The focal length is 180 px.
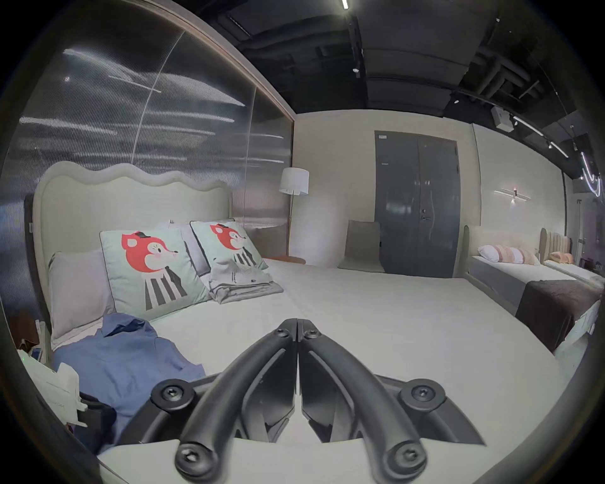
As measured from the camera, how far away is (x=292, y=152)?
282.3 cm

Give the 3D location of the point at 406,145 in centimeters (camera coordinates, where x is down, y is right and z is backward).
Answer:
(-150.7, 161.4, -220.4)

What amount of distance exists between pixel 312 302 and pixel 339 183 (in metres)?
2.311

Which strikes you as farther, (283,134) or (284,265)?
(283,134)

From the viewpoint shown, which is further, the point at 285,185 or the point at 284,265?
the point at 285,185

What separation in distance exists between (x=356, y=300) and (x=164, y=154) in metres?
1.426

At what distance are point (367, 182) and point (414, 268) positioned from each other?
60.29 inches

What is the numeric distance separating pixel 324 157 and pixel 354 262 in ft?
6.050

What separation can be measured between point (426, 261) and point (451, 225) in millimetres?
702

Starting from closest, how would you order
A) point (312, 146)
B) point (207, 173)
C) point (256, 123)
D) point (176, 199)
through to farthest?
point (176, 199), point (207, 173), point (256, 123), point (312, 146)

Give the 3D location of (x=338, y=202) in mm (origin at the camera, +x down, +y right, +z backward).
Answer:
(-631, 558, -2682)

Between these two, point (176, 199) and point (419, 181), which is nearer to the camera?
point (176, 199)

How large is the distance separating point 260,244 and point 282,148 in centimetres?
151.8

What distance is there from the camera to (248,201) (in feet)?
6.110

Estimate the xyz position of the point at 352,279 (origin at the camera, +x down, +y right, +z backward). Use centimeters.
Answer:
(21.6, 29.3, -101.6)

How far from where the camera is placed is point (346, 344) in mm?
452

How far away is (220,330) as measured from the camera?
48.0cm

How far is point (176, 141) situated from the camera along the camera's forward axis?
3.031 ft

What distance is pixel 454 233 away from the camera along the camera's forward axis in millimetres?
2130

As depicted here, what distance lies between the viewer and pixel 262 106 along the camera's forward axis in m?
1.848

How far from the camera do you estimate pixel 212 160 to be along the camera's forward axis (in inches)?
51.10

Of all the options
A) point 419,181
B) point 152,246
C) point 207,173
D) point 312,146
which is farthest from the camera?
point 312,146

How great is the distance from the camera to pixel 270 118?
208.1 cm
